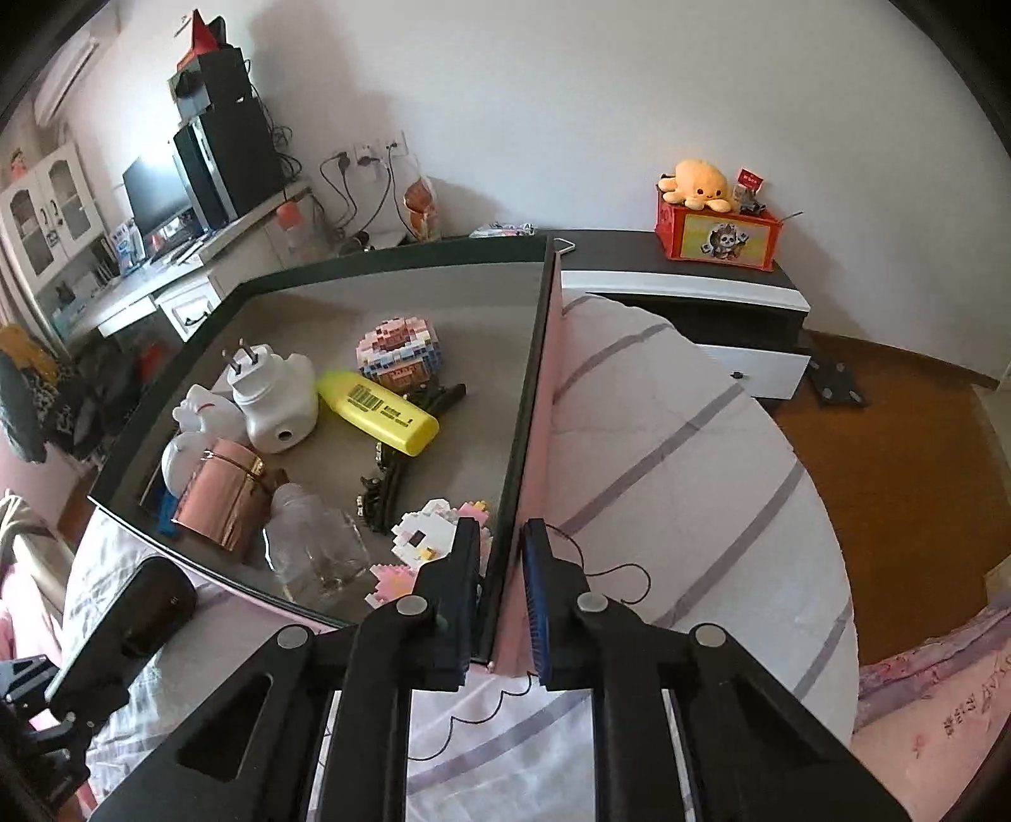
Question: If the left and right halves of the photo were swapped, would the yellow plush end up in the left half?
Answer: Yes

Question: If the robot turns its camera a little to the right, does the yellow plush move toward the middle of the view?
Answer: Yes

